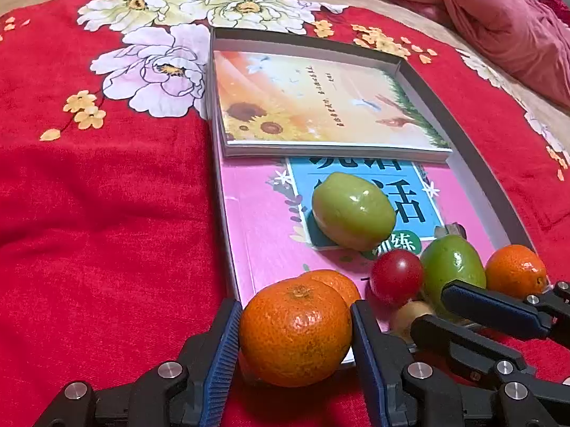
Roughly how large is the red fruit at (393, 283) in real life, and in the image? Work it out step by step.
Real size ≈ 3.1 cm
Edges: (385, 303), (408, 251)
Size in pixels = √((408 − 385)² + (303 − 251)²) = 57 px
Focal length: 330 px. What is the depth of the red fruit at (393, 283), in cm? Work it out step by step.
Depth = focal length × real size ÷ size in pixels = 330 × 3.1 ÷ 57 = 17.9 cm
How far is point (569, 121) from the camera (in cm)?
58.0
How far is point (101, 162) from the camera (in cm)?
17.7
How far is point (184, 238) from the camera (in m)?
0.175
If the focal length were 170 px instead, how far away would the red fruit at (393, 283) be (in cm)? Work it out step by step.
Depth = focal length × real size ÷ size in pixels = 170 × 3.1 ÷ 57 = 9.2 cm
